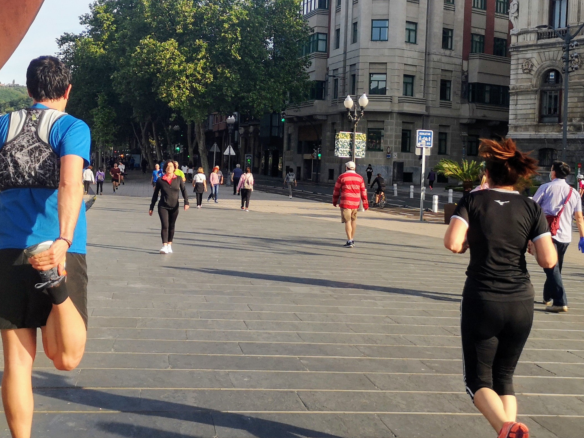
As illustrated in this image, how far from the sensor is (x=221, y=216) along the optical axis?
23604 millimetres

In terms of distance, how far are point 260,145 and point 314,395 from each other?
65.8 m

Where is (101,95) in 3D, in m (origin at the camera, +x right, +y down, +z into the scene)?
(-13.54, -8.83, 55.46)

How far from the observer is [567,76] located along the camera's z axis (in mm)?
35800

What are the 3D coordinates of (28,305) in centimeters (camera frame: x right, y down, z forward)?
(-115, 37, 351)

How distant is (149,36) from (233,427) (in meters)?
42.7

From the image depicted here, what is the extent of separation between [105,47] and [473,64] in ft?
83.2

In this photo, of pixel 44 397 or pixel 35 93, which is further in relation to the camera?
pixel 44 397

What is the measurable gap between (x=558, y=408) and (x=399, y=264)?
7.89 meters

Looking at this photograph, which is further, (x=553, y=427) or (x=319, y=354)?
(x=319, y=354)

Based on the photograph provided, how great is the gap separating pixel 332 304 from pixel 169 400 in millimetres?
4003

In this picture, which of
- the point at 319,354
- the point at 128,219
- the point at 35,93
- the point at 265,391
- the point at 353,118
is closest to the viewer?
the point at 35,93

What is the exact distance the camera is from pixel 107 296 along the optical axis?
9037 mm

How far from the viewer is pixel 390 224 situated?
22.8 m

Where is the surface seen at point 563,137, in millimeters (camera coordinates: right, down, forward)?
(11920, -3577, 33412)

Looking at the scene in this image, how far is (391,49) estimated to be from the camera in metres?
50.4

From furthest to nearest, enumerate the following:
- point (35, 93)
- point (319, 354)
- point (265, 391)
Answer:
point (319, 354) > point (265, 391) > point (35, 93)

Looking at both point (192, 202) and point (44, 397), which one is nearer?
point (44, 397)

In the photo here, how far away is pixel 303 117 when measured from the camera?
58561 millimetres

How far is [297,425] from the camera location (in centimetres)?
467

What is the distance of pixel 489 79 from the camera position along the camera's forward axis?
54505mm

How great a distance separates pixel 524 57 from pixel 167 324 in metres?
43.1

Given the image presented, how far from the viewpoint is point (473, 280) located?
4.10 m
